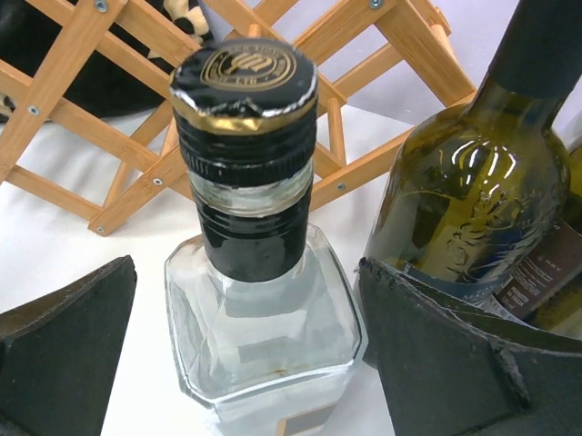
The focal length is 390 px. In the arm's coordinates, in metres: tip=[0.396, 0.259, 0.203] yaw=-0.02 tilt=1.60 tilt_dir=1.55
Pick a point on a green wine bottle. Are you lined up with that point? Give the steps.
Green wine bottle: pixel (477, 179)
Where the gripper would land if lowered vertically: (255, 408)
Gap right in the picture: about 0.096 m
Gap up in the picture: about 0.034 m
Picture right, in the arm's axes = (cos(yaw), sin(yaw)) = (cos(-0.02), sin(-0.02)) = (1.000, -0.020)
Picture up, in the arm's axes = (-sin(yaw), cos(yaw)) = (0.020, 1.000)
Move = gap right * picture right + gap up * picture up = 0.096 * (1.000, -0.020) + 0.034 * (0.020, 1.000) = (0.097, 0.032) m
Goal = tip + move = (0.396, 0.259) + (0.097, 0.032) = (0.493, 0.291) m
Distance to move = sqrt(0.097^2 + 0.032^2) = 0.102 m
Lined up (within 0.02 m)? 0.102 >= 0.02, so no
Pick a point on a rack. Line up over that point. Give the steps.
Rack: pixel (408, 20)
Where the gripper would land if lowered vertically: (255, 408)
Gap right in the picture: about 0.093 m
Gap up in the picture: about 0.148 m
Picture right, in the arm's axes = (cos(yaw), sin(yaw)) = (cos(-0.02), sin(-0.02)) = (1.000, -0.020)
Picture up, in the arm's axes = (-sin(yaw), cos(yaw)) = (0.020, 1.000)
Move = gap right * picture right + gap up * picture up = 0.093 * (1.000, -0.020) + 0.148 * (0.020, 1.000) = (0.096, 0.146) m
Goal = tip + move = (0.396, 0.259) + (0.096, 0.146) = (0.492, 0.405) m
Distance to move = sqrt(0.096^2 + 0.146^2) = 0.175 m
Already lined up (within 0.02 m)? 0.175 >= 0.02, so no
